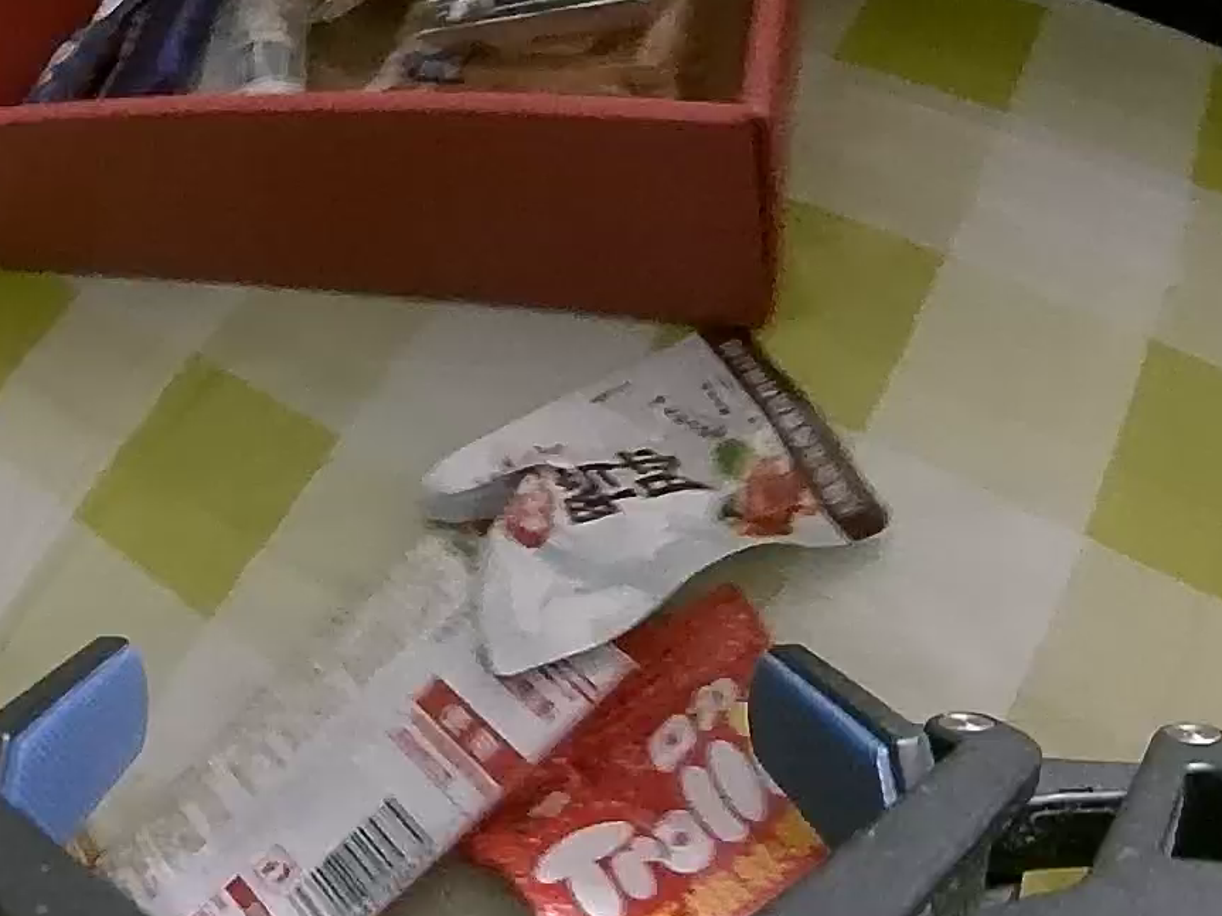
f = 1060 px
Q1. Rotate the picture 90 degrees clockwise: which edge, bottom or top, is the green checked cloth at (1195, 377) now closer to?
A1. Bottom.

Q2. After turning this image 90 degrees to the right, is the green checked cloth at (1195, 377) in the bottom or top half?
A2. Bottom.

